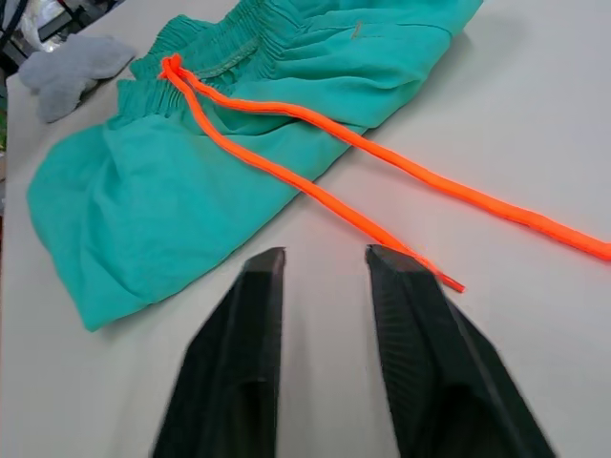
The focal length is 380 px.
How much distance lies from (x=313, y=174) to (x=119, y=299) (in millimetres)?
100

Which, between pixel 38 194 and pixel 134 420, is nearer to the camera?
pixel 134 420

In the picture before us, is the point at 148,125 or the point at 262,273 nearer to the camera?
the point at 262,273

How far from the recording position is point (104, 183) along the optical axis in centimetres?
20.2

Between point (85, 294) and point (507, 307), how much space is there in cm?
16.6

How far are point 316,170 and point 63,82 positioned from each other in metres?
0.372

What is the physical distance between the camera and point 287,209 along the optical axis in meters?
0.174

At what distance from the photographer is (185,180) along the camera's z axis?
183 millimetres

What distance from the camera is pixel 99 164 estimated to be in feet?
0.746

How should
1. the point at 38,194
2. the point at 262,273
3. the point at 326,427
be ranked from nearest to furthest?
the point at 262,273 → the point at 326,427 → the point at 38,194

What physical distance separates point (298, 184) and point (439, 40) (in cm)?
9.2

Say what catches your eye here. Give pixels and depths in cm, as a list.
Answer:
- socks (68, 69): 40.6 cm

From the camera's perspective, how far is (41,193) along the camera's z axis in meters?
0.231

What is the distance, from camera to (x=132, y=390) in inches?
6.04

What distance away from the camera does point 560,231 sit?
11.6 cm

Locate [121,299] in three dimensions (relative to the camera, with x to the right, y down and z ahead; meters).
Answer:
(-0.077, 0.031, 0.159)

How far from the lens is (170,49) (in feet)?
0.907

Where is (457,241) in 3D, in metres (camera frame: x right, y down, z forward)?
(0.054, 0.005, 0.130)
